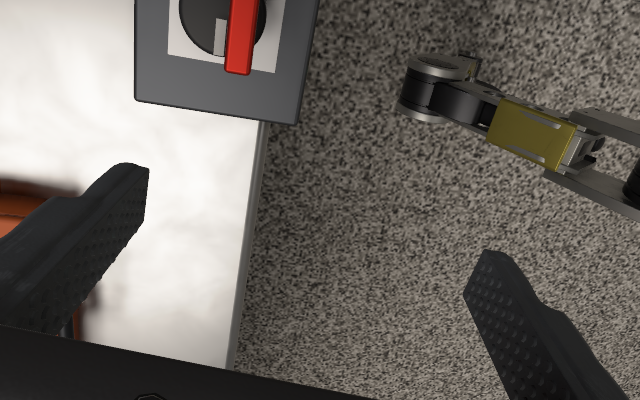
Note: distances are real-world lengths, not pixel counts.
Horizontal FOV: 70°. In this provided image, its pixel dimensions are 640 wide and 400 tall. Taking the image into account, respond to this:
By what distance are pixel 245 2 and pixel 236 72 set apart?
3.9 centimetres

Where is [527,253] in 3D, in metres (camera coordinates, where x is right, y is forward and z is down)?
(0.698, 1.540, 0.180)

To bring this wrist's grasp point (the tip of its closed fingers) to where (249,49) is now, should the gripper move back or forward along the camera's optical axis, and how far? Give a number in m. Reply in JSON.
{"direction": "forward", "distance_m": 0.112}

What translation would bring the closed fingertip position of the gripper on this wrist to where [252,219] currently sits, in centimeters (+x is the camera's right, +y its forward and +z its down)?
(-5.8, 24.8, 0.5)

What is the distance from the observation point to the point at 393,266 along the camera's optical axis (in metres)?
1.519

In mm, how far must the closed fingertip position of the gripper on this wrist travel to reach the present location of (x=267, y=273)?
1366

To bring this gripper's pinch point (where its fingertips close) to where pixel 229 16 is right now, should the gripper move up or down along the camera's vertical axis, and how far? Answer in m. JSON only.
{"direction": "up", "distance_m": 0.114}

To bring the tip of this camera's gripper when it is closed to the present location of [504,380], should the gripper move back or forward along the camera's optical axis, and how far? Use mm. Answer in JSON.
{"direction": "back", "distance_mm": 28}

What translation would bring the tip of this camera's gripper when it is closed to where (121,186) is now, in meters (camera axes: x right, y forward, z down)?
(-0.054, -0.025, -0.015)

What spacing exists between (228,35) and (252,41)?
0.014 metres

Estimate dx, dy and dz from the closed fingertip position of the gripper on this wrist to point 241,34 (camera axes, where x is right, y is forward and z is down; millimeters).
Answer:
(-43, 108, -105)

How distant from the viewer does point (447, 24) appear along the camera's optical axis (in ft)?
3.819

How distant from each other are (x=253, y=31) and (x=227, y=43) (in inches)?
0.65

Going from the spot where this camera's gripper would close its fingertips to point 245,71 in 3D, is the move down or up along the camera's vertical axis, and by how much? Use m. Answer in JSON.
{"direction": "up", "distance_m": 0.087}

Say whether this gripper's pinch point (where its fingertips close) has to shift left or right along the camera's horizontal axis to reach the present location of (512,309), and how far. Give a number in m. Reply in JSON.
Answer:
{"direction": "right", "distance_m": 0.055}

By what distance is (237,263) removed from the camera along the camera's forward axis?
0.417 m

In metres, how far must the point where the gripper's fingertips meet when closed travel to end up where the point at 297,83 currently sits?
0.202

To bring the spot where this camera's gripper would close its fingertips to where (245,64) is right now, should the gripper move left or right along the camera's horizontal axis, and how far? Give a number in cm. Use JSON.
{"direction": "left", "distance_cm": 4.2}

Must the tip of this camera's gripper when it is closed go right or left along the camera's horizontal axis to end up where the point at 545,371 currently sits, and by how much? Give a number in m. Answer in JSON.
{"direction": "right", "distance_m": 0.055}

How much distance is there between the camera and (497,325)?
0.438 feet
